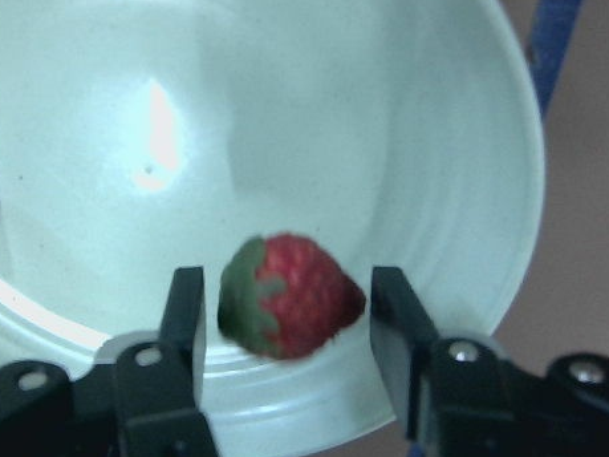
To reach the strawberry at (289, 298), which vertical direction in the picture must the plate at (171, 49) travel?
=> Down.
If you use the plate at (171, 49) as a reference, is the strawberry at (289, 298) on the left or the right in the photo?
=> Right.
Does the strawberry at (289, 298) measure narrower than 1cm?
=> No.
